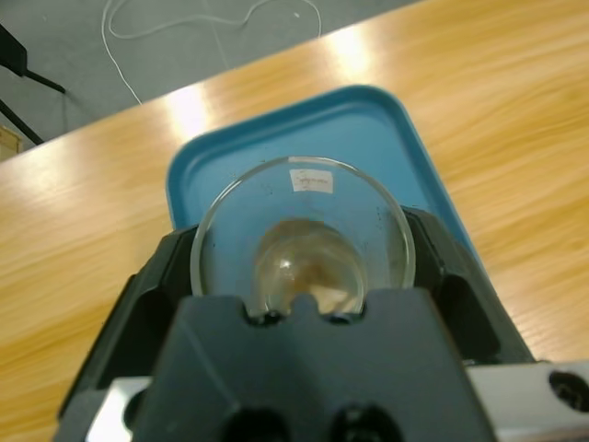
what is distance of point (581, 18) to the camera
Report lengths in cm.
About 20.3 cm.
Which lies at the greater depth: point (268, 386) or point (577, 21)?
Farther: point (577, 21)
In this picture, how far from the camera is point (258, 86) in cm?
It's 22.0 cm away.
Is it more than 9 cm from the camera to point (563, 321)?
Yes.
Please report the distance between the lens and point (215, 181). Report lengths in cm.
Its depth is about 19.7 cm.
